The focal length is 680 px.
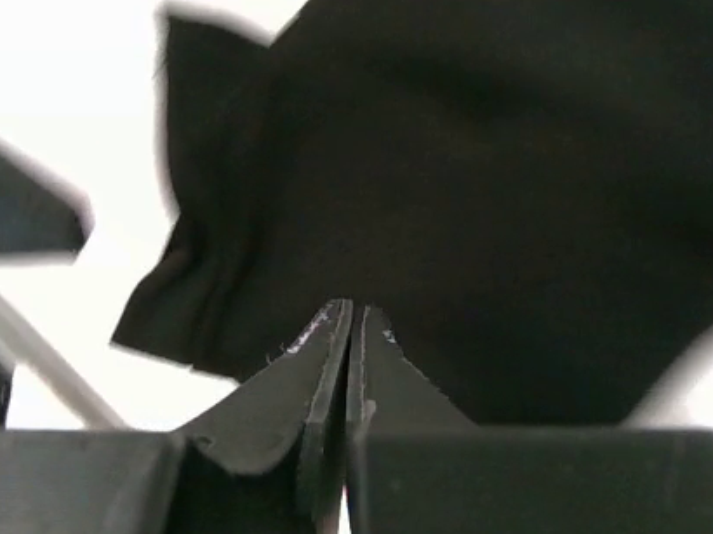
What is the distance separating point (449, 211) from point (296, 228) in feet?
0.212

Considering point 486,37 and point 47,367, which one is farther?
point 47,367

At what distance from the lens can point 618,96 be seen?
6.96 inches

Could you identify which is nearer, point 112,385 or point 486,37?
point 486,37

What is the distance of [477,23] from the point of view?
0.194 meters

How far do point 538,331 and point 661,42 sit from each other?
87mm

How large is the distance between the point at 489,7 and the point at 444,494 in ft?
0.602

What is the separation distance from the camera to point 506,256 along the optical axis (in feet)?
0.660

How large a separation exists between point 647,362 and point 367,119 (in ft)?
0.374

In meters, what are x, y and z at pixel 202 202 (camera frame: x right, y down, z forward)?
(-0.060, -0.025, 0.268)

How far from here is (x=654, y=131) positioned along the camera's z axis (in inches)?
6.85

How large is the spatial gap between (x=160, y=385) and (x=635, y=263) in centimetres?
24.5

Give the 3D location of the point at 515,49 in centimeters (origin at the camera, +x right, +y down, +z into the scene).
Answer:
(4.5, -6.1, 18.9)

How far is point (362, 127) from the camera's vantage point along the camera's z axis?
225 millimetres

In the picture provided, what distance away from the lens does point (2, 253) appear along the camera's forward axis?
7.43 inches

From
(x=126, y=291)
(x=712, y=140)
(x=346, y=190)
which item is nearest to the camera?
(x=712, y=140)

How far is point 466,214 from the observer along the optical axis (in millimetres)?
207

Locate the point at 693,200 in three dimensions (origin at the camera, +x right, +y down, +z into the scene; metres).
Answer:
(0.088, -0.017, 0.174)

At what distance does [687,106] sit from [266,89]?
5.45 inches

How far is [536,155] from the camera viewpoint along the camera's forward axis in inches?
7.56

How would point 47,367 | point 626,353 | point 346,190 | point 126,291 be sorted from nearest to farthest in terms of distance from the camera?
point 626,353 < point 346,190 < point 126,291 < point 47,367

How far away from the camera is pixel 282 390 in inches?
3.80

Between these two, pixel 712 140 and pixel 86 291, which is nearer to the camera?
pixel 712 140
